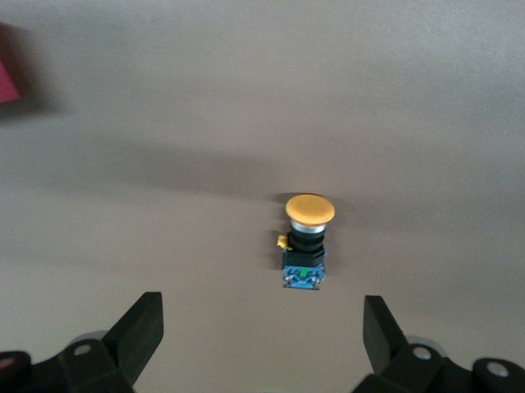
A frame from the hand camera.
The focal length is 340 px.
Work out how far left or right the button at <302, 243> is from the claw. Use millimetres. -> Right 24 mm
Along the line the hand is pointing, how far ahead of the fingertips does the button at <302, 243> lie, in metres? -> 0.115 m
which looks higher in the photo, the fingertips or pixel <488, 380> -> The fingertips
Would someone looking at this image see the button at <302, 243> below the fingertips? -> No
